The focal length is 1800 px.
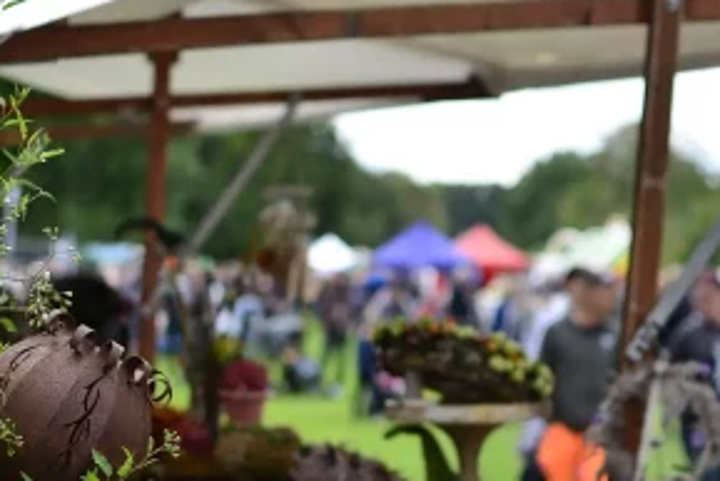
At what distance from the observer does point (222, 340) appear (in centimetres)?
709

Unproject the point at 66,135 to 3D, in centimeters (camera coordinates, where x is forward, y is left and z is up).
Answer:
(764, 125, 45)

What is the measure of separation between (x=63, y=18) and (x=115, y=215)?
26607mm

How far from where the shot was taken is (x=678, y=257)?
68.3 m

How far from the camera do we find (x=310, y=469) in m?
5.99

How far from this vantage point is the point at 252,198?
48361mm

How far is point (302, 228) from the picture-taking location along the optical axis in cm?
973

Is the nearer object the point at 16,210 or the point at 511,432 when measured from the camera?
the point at 16,210

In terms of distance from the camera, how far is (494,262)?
36.0m

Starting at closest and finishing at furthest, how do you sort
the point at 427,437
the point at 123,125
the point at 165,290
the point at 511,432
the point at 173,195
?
1. the point at 427,437
2. the point at 165,290
3. the point at 123,125
4. the point at 511,432
5. the point at 173,195

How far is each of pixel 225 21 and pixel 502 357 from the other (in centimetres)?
134

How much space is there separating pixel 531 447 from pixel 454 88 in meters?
2.59

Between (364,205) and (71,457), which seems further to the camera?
(364,205)

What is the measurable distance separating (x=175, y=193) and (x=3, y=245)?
39.0 meters

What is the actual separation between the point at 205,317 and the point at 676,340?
3082 mm

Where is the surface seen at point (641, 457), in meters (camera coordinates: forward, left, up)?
(5.15, -0.80, -0.62)

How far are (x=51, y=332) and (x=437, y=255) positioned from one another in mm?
29261

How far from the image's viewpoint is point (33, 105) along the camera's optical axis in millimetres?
7891

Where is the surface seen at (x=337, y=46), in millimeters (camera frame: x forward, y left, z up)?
(7834, 98, 845)

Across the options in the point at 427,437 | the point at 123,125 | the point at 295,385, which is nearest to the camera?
the point at 427,437

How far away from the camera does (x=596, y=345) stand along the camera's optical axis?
9.27m

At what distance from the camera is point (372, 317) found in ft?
78.4

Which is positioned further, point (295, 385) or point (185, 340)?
point (295, 385)
